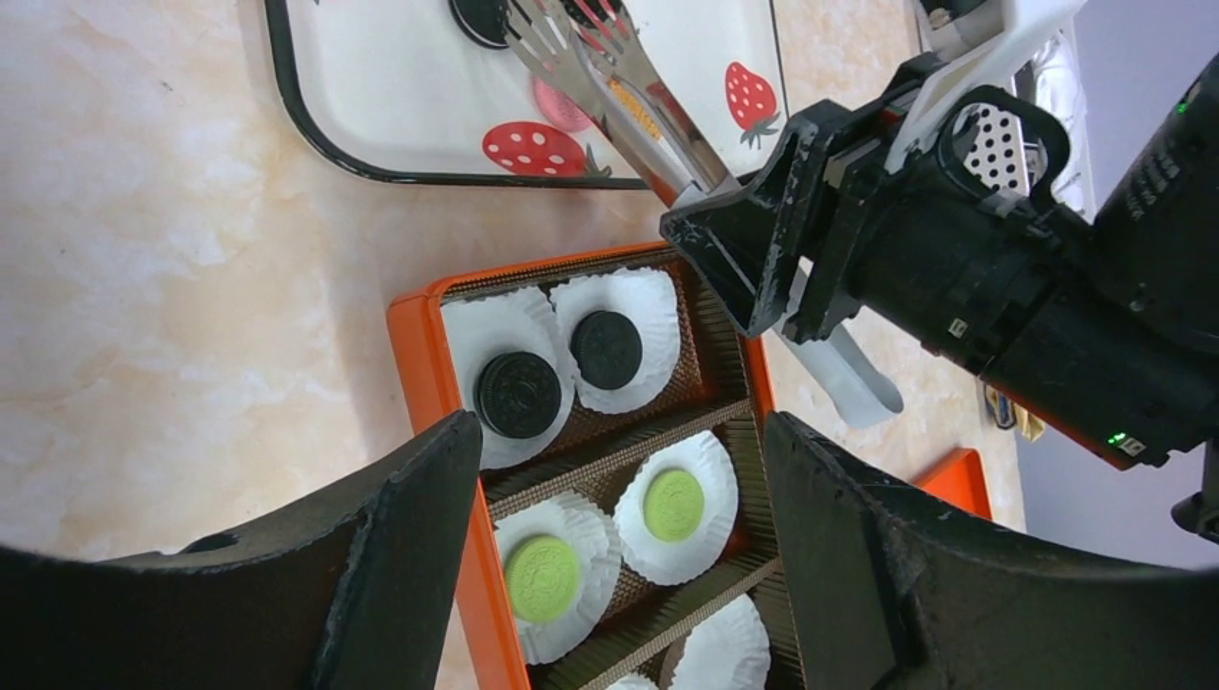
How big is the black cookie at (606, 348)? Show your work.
Physical size: about 4.6 cm
Edge pixels: (592, 312), (622, 385)
Apparent size = sqrt((622 - 592)^2 + (385 - 312)^2) = 79 px
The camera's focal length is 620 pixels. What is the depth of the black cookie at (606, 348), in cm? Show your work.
Depth = focal length * physical size / apparent size = 620 * 4.6 / 79 = 36.1 cm
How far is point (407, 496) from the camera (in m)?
0.10
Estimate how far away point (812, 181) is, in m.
0.20
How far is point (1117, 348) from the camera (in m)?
0.18
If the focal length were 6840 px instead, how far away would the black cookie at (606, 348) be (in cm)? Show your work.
Depth = focal length * physical size / apparent size = 6840 * 4.6 / 79 = 398.3 cm
